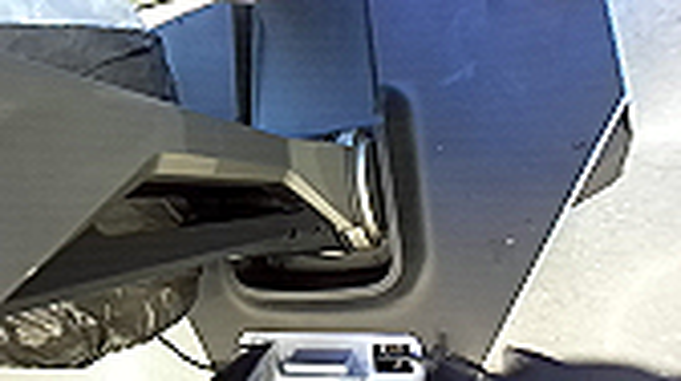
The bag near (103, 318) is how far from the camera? About 29.4 centimetres
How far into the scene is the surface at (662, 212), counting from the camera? About 55.6 centimetres
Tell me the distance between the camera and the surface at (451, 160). About 38.1 centimetres
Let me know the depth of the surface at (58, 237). About 12.7 centimetres
